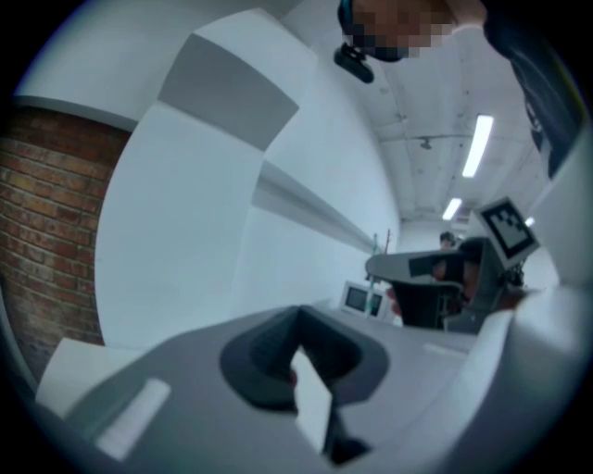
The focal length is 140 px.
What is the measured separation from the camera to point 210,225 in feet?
1.153

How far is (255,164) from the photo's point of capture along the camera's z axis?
42.4 centimetres

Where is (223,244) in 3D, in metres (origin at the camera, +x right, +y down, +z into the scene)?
(-0.219, 0.024, 0.383)

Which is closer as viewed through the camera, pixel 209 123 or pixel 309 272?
pixel 209 123

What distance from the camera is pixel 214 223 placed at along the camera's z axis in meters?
0.359

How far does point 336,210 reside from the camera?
87.5 centimetres

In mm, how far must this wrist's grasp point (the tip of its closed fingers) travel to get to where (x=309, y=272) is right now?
880

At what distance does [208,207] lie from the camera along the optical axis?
340mm

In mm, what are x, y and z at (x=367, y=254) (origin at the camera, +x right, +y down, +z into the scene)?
(1022, 259, 1923)

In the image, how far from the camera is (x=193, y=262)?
12.76 inches

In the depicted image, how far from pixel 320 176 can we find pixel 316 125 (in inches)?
12.04

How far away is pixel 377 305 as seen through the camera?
0.804 m

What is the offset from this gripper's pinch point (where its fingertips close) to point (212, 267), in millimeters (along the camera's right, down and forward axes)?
(-255, 35, 254)

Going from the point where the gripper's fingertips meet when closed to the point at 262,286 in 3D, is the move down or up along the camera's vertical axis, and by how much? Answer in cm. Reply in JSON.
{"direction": "down", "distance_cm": 20.8}

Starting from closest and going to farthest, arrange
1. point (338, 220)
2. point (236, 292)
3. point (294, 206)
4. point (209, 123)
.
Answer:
point (209, 123) < point (236, 292) < point (294, 206) < point (338, 220)

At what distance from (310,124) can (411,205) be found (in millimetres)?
4264

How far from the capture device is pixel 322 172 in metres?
0.726

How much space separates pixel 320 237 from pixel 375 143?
1.664 meters

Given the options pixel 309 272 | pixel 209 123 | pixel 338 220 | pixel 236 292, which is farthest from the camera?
pixel 338 220

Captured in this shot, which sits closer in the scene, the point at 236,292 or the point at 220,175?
the point at 220,175

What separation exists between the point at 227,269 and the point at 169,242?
0.601 ft

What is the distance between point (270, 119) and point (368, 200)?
4.172 ft

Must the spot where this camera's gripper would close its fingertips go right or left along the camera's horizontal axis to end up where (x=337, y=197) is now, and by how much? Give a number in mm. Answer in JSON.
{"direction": "right", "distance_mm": 247}

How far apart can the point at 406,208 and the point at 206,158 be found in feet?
16.086

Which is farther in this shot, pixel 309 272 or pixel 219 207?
pixel 309 272

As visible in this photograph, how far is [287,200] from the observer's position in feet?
2.483

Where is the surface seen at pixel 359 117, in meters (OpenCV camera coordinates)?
(0.640, -1.256, 1.126)
